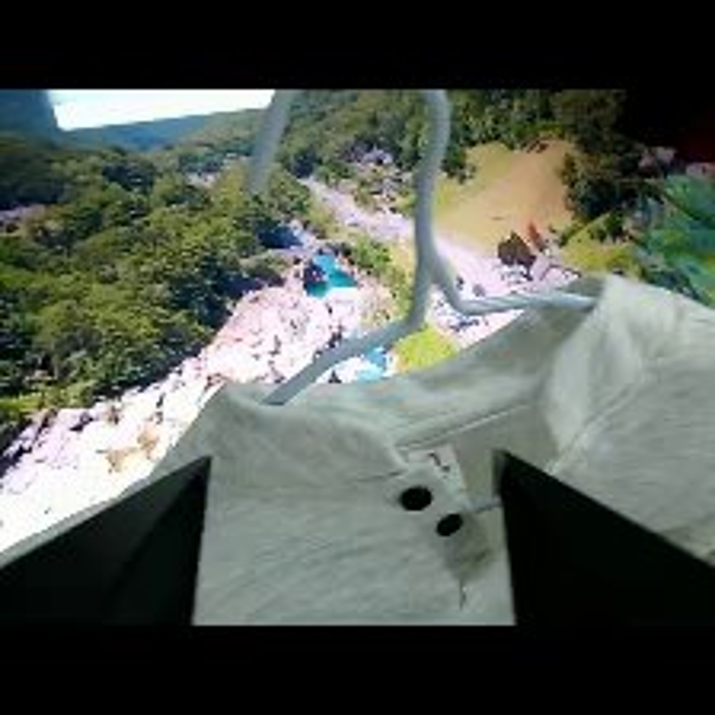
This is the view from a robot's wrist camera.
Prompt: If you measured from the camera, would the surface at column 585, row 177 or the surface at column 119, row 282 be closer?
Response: The surface at column 119, row 282

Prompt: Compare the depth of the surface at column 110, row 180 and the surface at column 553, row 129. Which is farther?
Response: The surface at column 553, row 129

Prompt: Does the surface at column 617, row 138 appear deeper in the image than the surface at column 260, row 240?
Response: Yes

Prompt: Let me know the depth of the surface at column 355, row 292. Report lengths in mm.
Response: Approx. 740 mm

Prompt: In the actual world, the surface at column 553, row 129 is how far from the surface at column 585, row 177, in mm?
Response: Approx. 86 mm

